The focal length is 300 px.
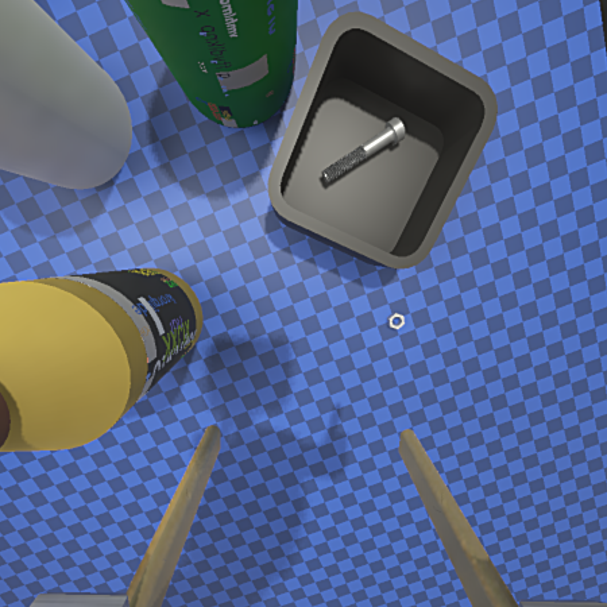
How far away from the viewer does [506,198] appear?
19.7cm

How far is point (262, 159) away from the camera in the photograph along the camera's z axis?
0.18 meters

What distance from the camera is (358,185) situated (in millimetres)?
188

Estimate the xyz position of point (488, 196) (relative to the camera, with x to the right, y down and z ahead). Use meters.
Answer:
(0.117, -0.067, 0.196)

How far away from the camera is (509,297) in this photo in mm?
207

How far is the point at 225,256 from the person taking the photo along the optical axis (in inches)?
7.60

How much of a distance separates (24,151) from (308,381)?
188 millimetres

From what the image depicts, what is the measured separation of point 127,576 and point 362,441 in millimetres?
223

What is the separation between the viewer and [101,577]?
22.8cm

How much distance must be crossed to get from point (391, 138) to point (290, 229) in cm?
7.7

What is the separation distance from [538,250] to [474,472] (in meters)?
0.17

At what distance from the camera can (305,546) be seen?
0.23 meters

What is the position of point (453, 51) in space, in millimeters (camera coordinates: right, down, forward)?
(86, -143, 182)

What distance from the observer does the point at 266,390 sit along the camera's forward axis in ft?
0.69
